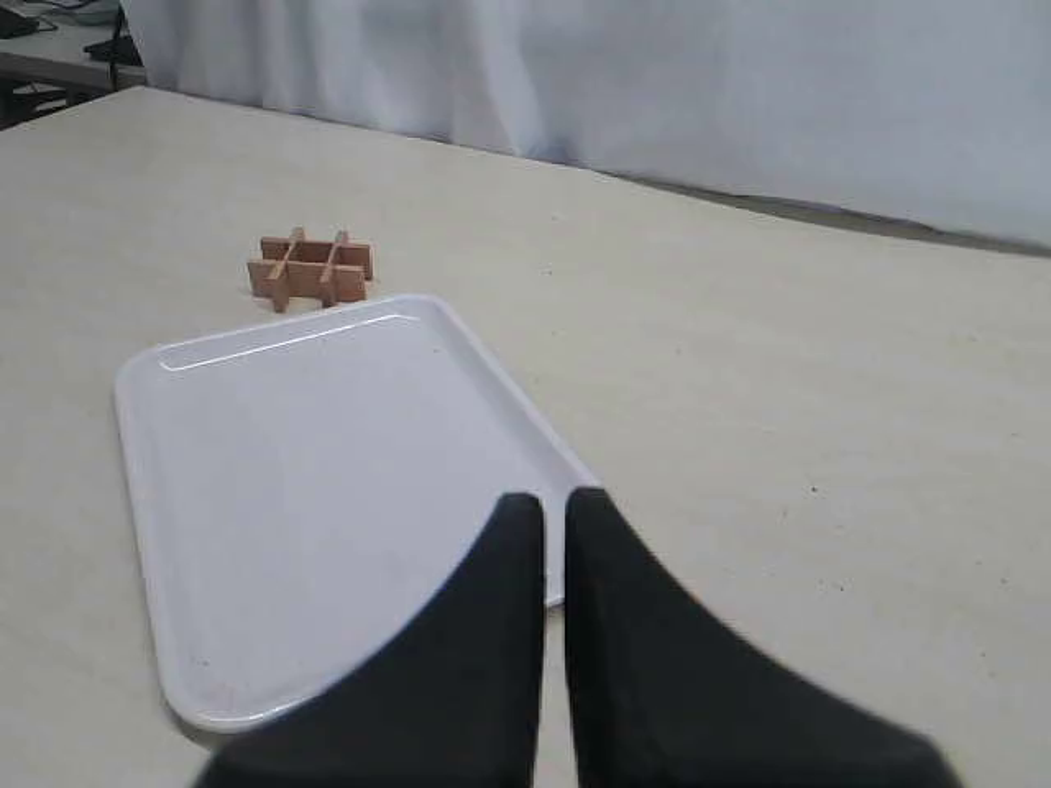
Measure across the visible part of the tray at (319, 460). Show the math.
Real size ≈ 19.9 cm
Opposite edges: (140, 551), (573, 455)
Size in pixels = √((573 − 140)² + (551 − 455)²) = 444 px
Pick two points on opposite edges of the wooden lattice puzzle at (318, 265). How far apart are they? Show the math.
Real size ≈ 8.2 cm
Opposite edges: (248, 273), (372, 260)
Size in pixels = √((372 − 248)² + (273 − 260)²) = 125 px
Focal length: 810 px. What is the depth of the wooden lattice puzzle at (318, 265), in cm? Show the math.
Depth = focal length × real size / size in pixels = 810 × 8.2 / 125 = 53.1 cm
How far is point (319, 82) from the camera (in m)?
0.812
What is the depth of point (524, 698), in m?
0.066
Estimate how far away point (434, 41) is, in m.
0.745
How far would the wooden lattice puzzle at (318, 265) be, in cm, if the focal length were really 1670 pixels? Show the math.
Depth = focal length × real size / size in pixels = 1670 × 8.2 / 125 = 109.6 cm
